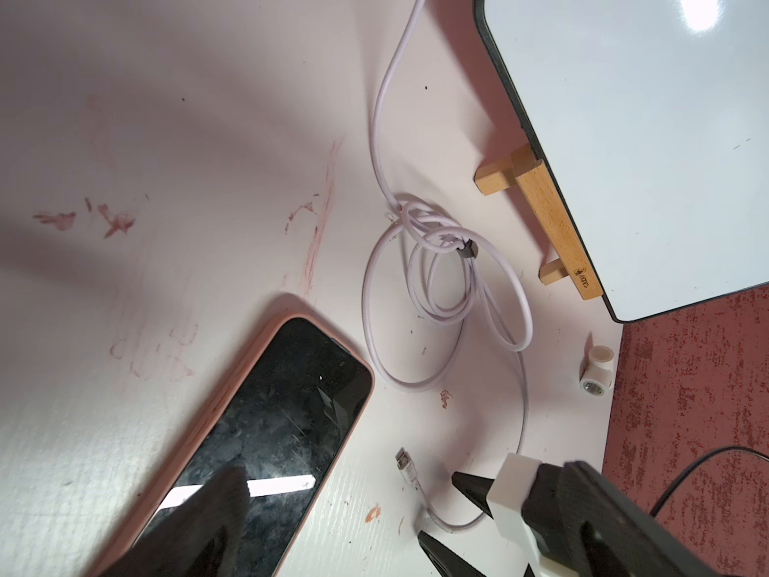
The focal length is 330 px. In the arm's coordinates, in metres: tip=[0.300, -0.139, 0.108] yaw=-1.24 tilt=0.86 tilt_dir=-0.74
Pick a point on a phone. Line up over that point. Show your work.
Phone: at (275, 423)
Going straight down, the gripper lands at: (271, 392)
Offset right in the image ≈ 0.002 m
Offset up in the image ≈ -0.016 m
Image right, in the arm's axes = (cos(yaw), sin(yaw)) = (cos(-1.24), sin(-1.24)) = (0.325, -0.946)
Image up, in the arm's axes = (-sin(yaw), cos(yaw)) = (0.946, 0.325)
Move = offset right × image right + offset up × image up = 0.002 × (0.325, -0.946) + (-0.016) × (0.946, 0.325) = (-0.014, -0.007) m
New position = tip + move = (0.300, -0.139) + (-0.014, -0.007) = (0.286, -0.146) m
Length of the move = √((-0.014)² + (-0.007)²) = 0.016 m
Lined up before the move (within 0.02 m)? 0.016 < 0.02, so yes
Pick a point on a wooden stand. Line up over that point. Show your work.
Wooden stand: at (520, 170)
Going straight down, the gripper lands at: (271, 392)
Offset right in the image ≈ 0.168 m
Offset up in the image ≈ 0.118 m
Image right, in the arm's axes = (cos(yaw), sin(yaw)) = (cos(-1.24), sin(-1.24)) = (0.325, -0.946)
Image up, in the arm's axes = (-sin(yaw), cos(yaw)) = (0.946, 0.325)
Move = offset right × image right + offset up × image up = 0.168 × (0.325, -0.946) + 0.118 × (0.946, 0.325) = (0.166, -0.121) m
New position = tip + move = (0.300, -0.139) + (0.166, -0.121) = (0.466, -0.260) m
Length of the move = √(0.166² + (-0.121)²) = 0.205 m
Lined up before the move (within 0.02 m)? 0.205 ≥ 0.02, so no
